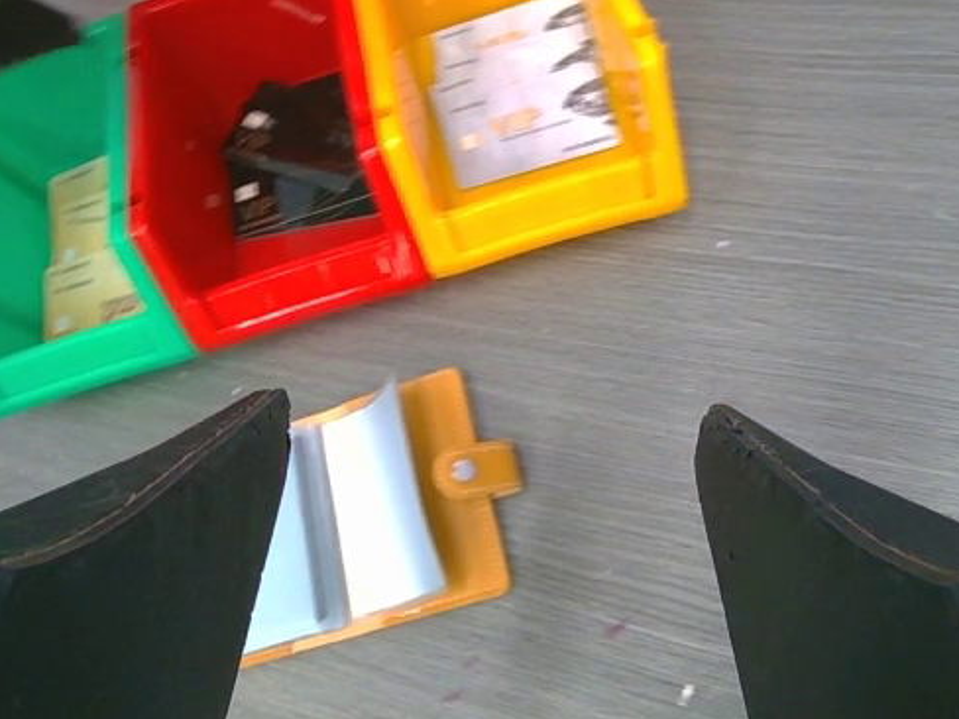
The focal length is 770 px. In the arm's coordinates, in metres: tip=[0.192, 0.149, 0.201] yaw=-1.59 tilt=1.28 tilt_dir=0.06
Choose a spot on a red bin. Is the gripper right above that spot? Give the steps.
Red bin: pixel (274, 18)
Where the gripper would land: (610, 542)
Gap right in the image ≈ -0.157 m
Gap up in the image ≈ 0.264 m
Image right, in the arm's axes = (cos(yaw), sin(yaw)) = (cos(-1.59), sin(-1.59)) = (-0.019, -1.000)
Image up, in the arm's axes = (-sin(yaw), cos(yaw)) = (1.000, -0.019)
Move = gap right · image right + gap up · image up = -0.157 · (-0.019, -1.000) + 0.264 · (1.000, -0.019) = (0.267, 0.152) m
Goal = tip + move = (0.192, 0.149) + (0.267, 0.152) = (0.459, 0.301) m
Distance to move = √(0.267² + 0.152²) = 0.307 m
Lined up (within 0.02 m)? 0.307 ≥ 0.02, so no
